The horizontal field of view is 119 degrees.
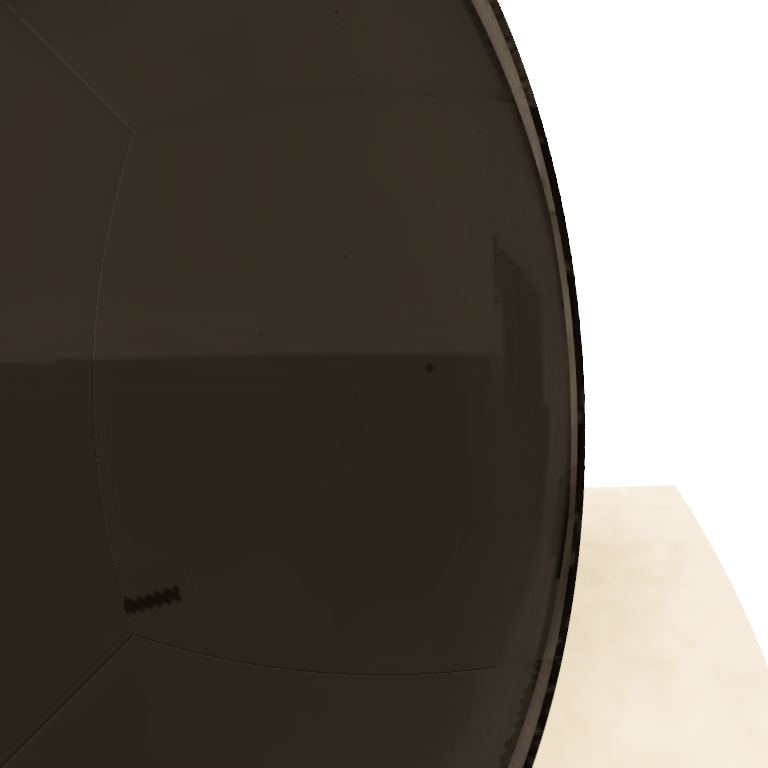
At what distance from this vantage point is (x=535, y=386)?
0.497 metres

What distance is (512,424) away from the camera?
321 millimetres

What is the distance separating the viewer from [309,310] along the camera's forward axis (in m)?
0.090

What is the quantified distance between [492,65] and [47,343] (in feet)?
3.778

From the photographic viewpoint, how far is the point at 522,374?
1.271ft

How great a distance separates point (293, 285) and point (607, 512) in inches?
158.73

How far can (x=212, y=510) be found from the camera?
2.43 inches

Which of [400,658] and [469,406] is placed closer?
[400,658]

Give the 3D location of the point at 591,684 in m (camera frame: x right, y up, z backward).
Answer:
(1.036, -1.501, -1.212)

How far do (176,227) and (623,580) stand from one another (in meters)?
2.985

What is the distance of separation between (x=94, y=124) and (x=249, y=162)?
38 mm

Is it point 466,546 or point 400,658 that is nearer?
point 400,658

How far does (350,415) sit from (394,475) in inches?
1.30

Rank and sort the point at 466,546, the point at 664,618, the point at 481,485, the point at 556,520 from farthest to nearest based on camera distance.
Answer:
1. the point at 664,618
2. the point at 556,520
3. the point at 481,485
4. the point at 466,546

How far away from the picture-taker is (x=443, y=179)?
192 mm

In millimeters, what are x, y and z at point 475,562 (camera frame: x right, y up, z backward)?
(58, -113, -212)

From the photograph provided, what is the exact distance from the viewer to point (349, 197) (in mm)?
107

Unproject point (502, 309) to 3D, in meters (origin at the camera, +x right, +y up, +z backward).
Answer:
(0.103, 0.065, -0.306)

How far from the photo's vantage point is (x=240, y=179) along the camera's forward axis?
69 mm

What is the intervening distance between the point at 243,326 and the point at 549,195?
3.399 m

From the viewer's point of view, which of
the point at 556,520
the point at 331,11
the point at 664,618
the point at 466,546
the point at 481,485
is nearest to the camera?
the point at 331,11

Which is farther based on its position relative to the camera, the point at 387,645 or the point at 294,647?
the point at 387,645

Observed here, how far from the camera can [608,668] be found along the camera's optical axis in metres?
1.278
